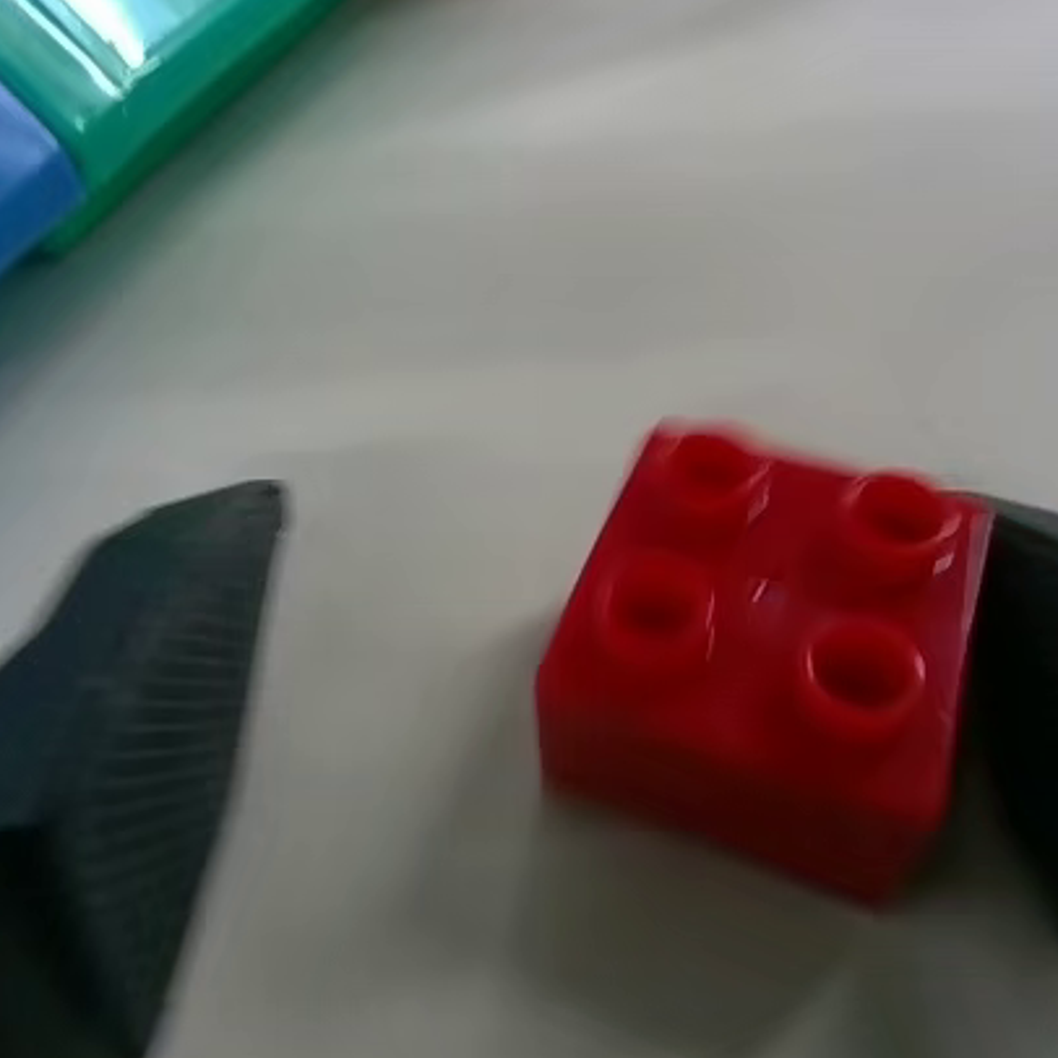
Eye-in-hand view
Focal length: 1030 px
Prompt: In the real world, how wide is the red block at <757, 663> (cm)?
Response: approx. 3.2 centimeters

